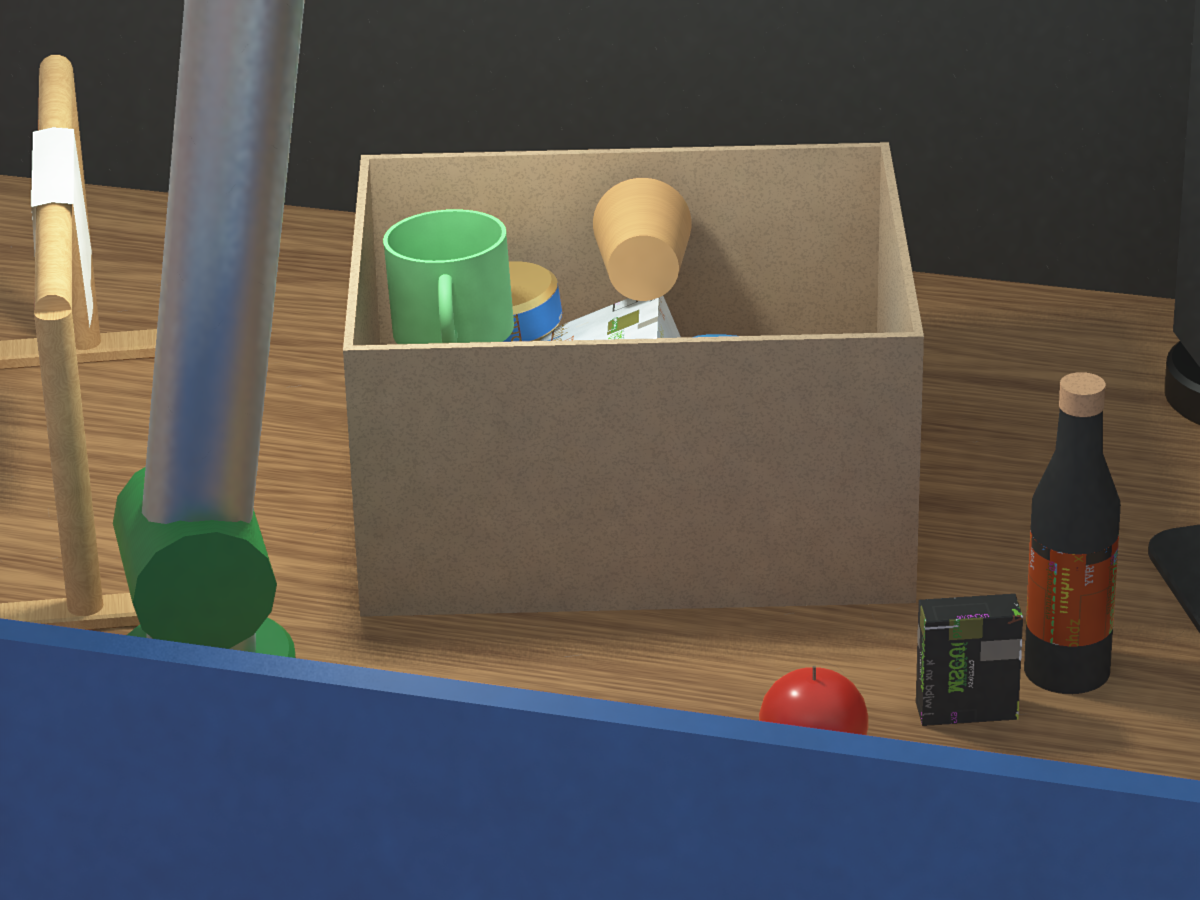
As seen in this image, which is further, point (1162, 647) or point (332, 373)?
point (332, 373)

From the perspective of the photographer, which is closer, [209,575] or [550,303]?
[209,575]

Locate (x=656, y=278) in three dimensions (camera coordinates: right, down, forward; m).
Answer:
(0.042, -0.127, 2.728)

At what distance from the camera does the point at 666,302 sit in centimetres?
286.2

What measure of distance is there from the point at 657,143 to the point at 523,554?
0.572 meters

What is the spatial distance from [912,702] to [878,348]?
0.246 m

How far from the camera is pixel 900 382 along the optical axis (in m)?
2.562

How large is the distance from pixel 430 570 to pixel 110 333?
48.9 cm

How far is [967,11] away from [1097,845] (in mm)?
1097

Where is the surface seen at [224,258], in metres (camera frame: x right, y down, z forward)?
(-0.241, -0.123, 2.368)

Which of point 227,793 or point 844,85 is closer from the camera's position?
point 227,793

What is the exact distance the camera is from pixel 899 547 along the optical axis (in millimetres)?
2632

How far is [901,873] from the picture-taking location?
2.057m

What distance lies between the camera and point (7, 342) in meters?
2.988

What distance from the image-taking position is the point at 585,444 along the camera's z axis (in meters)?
2.585

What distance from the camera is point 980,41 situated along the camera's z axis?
296.3cm

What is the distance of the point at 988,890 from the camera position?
204.8 centimetres
